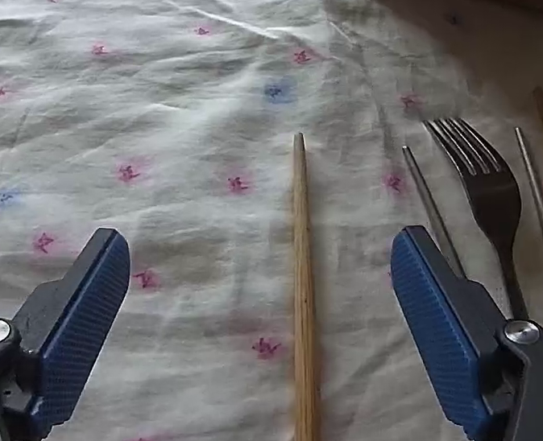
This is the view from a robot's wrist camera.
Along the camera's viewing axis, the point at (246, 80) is 196 millimetres out.
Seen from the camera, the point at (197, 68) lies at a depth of 196 millimetres.
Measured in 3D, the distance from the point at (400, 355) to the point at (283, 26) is 147 millimetres.
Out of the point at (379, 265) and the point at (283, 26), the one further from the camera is the point at (283, 26).
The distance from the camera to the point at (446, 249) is 174 millimetres.
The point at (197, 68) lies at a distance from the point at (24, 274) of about 107 millimetres.
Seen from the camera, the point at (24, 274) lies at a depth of 150 millimetres.
